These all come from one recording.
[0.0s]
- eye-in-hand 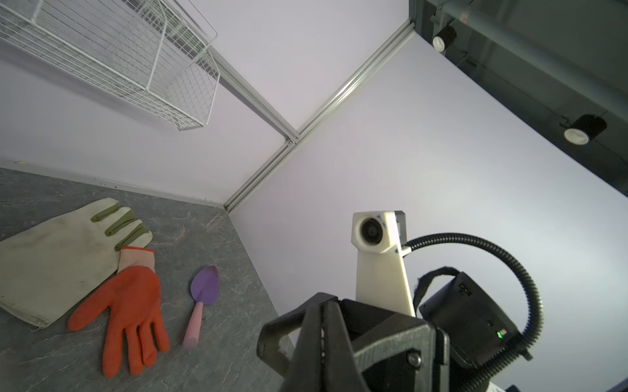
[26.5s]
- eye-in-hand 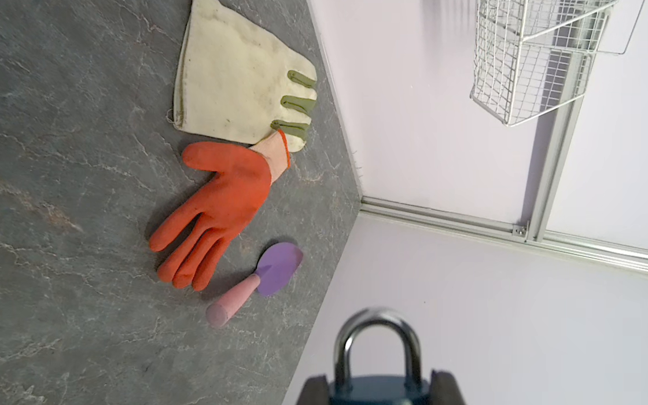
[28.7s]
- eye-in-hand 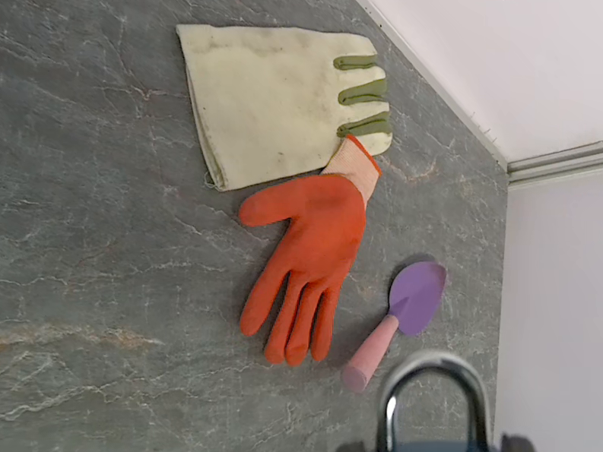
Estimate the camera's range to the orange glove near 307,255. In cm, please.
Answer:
approximately 47.3 centimeters
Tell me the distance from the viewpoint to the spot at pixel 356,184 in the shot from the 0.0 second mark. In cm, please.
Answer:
approximately 77.0 centimeters
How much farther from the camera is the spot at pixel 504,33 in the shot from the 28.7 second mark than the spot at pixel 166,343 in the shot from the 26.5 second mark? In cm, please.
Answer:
18.0 centimeters
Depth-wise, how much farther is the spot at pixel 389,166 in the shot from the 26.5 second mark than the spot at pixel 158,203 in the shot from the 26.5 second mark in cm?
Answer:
approximately 44.2 centimeters
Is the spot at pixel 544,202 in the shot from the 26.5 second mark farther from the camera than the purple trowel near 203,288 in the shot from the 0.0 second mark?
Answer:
yes
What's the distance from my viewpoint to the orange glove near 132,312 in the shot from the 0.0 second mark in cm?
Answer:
approximately 38.2 centimeters
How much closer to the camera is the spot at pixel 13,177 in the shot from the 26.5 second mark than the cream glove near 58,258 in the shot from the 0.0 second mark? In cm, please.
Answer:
7.0 centimeters
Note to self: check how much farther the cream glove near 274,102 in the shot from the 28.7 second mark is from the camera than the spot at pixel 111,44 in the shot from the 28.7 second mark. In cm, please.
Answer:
approximately 8.3 centimeters
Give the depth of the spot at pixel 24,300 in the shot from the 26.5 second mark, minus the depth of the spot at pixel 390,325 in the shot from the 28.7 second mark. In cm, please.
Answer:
-23.0 centimeters
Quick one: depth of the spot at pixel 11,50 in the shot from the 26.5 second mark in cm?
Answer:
approximately 27.3 centimeters
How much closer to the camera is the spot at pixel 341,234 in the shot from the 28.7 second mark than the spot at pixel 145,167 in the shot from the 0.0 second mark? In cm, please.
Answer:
8.6 centimeters
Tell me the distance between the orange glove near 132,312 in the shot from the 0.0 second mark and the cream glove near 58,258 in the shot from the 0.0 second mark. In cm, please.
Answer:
approximately 14.1 centimeters
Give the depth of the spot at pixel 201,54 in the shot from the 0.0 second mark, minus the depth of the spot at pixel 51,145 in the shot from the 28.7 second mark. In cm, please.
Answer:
8.2 centimeters
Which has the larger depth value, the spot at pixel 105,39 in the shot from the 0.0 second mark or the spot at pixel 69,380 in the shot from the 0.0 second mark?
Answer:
the spot at pixel 105,39 in the shot from the 0.0 second mark
